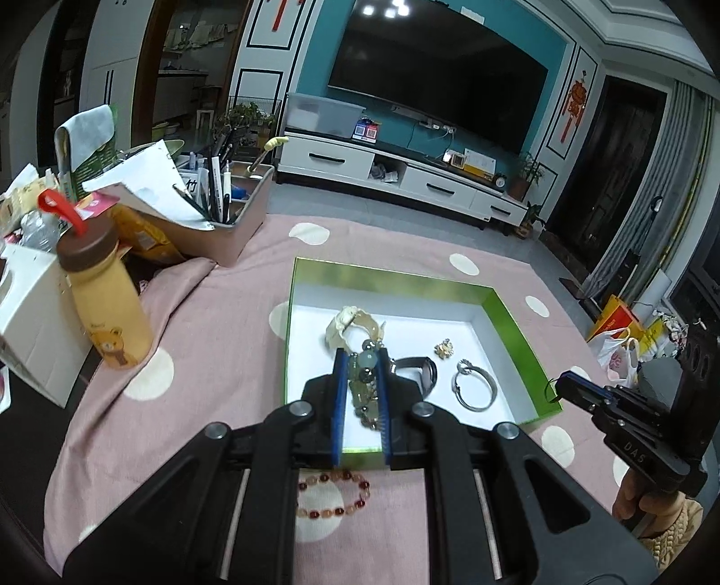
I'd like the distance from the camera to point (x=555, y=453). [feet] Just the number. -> 0.8
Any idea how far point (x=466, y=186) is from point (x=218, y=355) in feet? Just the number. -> 6.7
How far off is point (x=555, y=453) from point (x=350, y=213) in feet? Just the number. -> 5.2
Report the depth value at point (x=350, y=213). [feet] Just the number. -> 5.4
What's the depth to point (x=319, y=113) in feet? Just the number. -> 4.8
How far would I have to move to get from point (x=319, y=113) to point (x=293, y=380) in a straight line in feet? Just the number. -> 5.6
